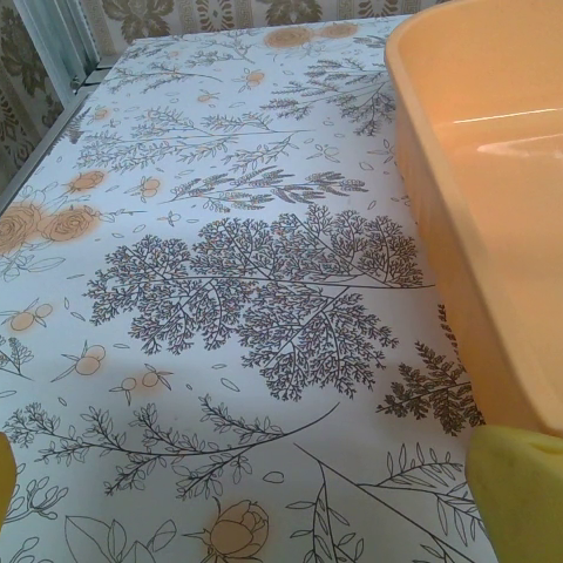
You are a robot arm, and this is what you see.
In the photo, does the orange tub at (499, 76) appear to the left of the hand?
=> no
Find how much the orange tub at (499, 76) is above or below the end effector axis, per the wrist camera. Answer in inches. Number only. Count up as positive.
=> 2.6
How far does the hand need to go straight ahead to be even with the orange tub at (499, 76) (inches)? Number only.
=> 7.3
